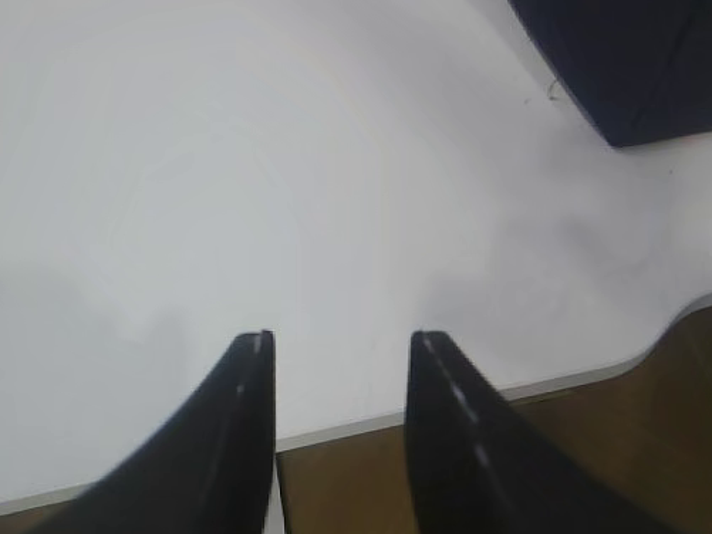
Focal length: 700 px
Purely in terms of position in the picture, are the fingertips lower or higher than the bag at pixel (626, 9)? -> lower
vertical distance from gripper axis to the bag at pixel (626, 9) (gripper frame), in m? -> up 0.034 m
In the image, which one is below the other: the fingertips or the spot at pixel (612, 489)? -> the spot at pixel (612, 489)
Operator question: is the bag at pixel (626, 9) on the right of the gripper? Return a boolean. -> true
